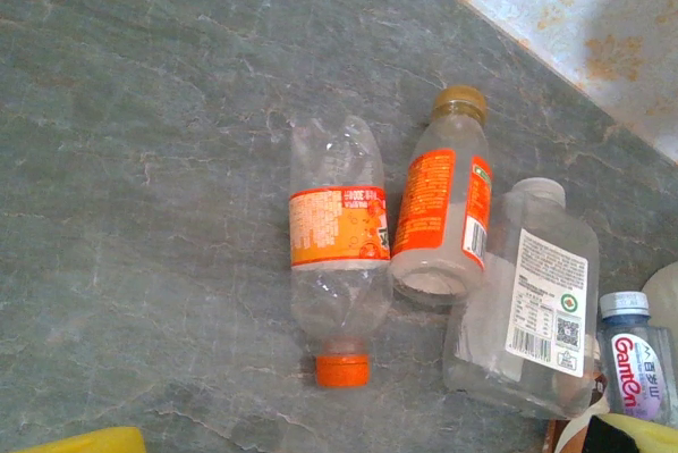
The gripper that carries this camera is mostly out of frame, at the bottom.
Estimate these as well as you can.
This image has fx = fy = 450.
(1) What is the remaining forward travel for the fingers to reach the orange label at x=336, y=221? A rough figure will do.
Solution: 16 centimetres
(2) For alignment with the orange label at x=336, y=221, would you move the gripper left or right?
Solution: left
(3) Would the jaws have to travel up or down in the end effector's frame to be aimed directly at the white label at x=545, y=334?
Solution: down
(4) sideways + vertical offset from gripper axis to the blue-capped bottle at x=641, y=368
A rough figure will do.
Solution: 19 centimetres right, 12 centimetres down
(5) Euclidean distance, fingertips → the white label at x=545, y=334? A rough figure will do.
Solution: 22 centimetres
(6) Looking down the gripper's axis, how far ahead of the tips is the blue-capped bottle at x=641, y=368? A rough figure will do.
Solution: 18 centimetres
